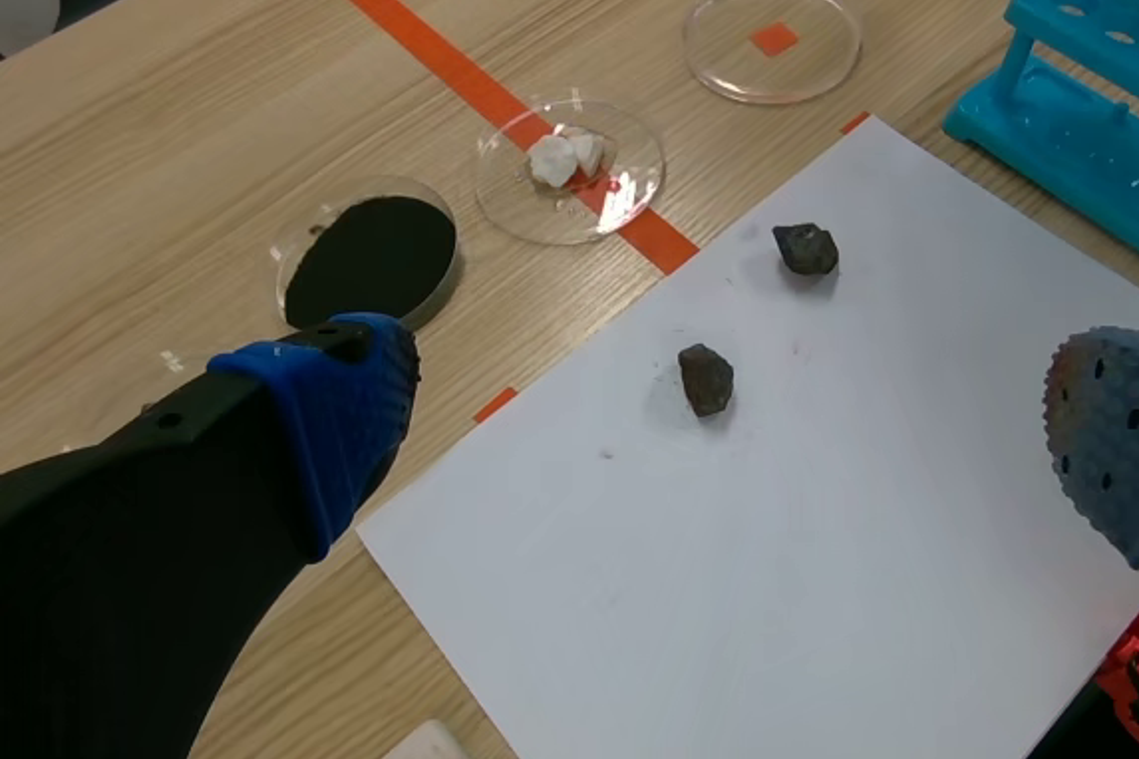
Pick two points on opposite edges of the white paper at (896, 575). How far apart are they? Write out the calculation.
Actual size ~ 25.1 cm
Opposite edges: (662, 282), (1032, 744)
Size in the image = sqrt((1032 - 662)**2 + (744 - 282)**2) = 592 px
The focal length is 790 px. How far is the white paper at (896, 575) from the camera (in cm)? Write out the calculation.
Distance = focal length * actual size / size in the image = 790 * 25.1 / 592 = 33.5 cm
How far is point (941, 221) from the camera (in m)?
0.406
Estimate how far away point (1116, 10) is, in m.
0.367
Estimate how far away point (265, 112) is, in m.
0.478
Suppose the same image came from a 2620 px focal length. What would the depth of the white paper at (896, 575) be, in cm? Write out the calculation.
Distance = focal length * actual size / size in the image = 2620 * 25.1 / 592 = 111.1 cm
